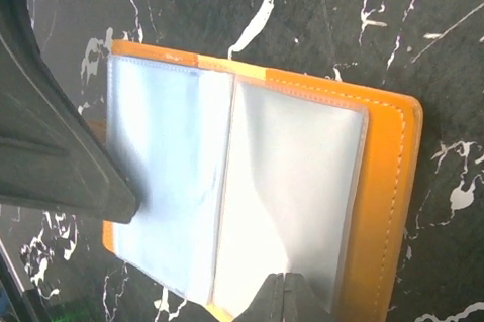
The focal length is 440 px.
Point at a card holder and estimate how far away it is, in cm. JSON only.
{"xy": [264, 154], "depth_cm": 14.9}
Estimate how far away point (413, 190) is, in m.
0.123
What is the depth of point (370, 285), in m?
0.132
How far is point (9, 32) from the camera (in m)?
0.154
